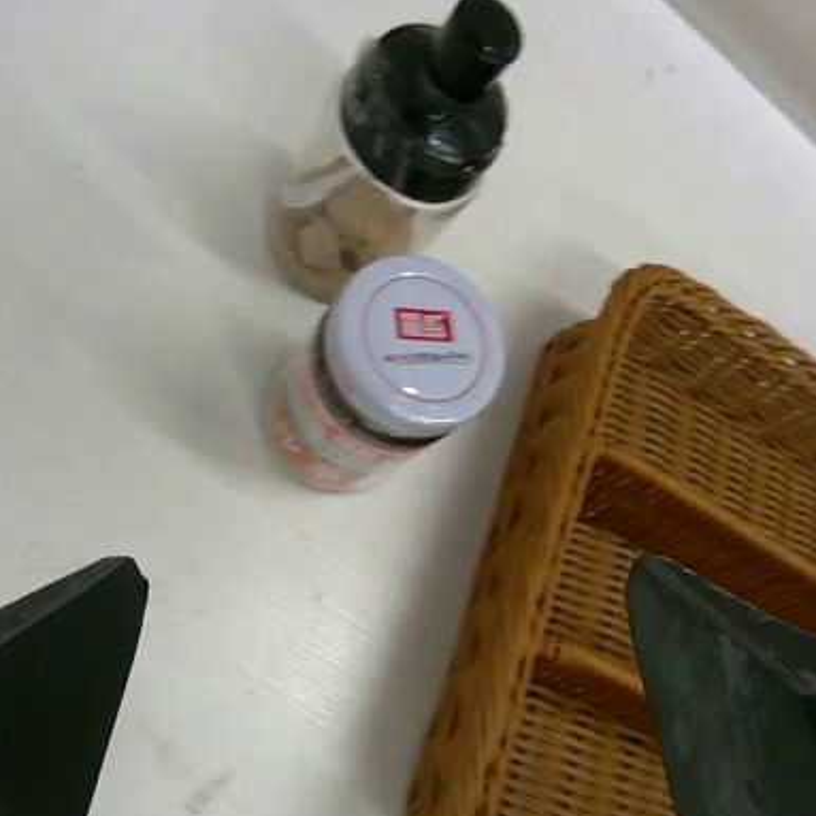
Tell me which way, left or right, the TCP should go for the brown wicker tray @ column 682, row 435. right
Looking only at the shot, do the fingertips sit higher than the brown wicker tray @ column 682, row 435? no
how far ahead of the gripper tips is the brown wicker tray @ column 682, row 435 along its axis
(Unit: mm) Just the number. 207
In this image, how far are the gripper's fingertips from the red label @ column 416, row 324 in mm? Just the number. 140
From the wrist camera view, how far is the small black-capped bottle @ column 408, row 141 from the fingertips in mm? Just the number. 182
